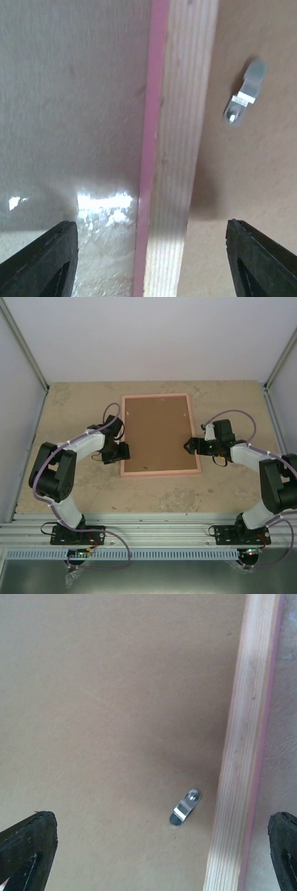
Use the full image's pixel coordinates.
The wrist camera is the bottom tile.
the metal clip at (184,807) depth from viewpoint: 13.3 centimeters.
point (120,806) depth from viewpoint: 15.7 centimeters.
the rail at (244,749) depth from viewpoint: 12.0 centimeters.
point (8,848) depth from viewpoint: 6.9 centimeters.
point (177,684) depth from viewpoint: 14.6 centimeters.
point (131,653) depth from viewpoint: 16.7 centimeters.
